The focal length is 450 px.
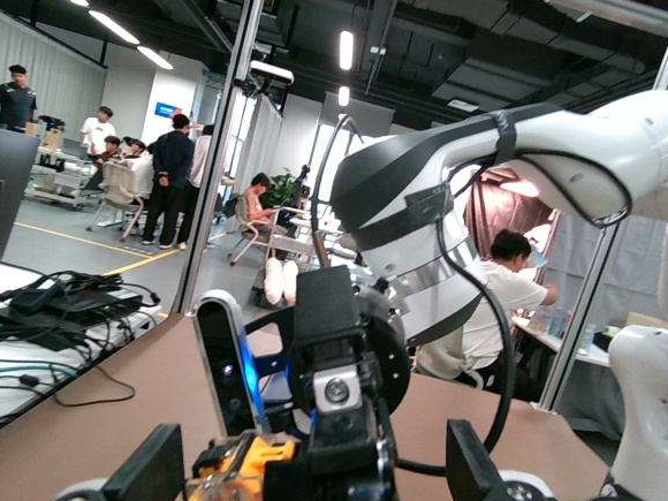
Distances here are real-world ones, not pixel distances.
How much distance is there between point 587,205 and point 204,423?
73.8cm

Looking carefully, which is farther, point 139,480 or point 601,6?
point 601,6

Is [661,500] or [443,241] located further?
[661,500]

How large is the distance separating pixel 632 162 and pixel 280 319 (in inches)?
15.62

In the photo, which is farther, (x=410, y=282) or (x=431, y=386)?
(x=431, y=386)

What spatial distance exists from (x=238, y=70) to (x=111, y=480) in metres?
1.274

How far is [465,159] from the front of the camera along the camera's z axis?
445mm

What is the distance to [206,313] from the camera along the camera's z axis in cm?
28.2

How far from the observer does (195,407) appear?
88.7 cm

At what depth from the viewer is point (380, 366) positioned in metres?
0.281

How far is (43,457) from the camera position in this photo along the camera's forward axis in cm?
64.8

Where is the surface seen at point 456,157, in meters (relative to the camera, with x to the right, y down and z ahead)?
(0.120, -0.091, 0.436)

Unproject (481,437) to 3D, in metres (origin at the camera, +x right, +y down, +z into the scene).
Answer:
(0.370, 0.467, 1.089)

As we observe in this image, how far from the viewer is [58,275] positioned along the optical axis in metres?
1.197

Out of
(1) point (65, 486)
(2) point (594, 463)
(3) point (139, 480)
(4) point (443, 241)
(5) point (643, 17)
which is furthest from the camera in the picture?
(5) point (643, 17)

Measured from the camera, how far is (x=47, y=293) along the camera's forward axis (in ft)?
3.589

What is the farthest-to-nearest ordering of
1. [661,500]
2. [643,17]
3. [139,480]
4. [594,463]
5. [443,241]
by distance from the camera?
[643,17]
[594,463]
[661,500]
[443,241]
[139,480]

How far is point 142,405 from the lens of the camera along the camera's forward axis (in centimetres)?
84.5

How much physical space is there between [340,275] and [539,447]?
1.105 m

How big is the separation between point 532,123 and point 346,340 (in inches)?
14.17

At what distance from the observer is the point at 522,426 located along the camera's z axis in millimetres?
1209

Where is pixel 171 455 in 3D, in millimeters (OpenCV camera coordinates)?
(-52, 65, 140)

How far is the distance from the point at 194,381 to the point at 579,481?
2.939ft
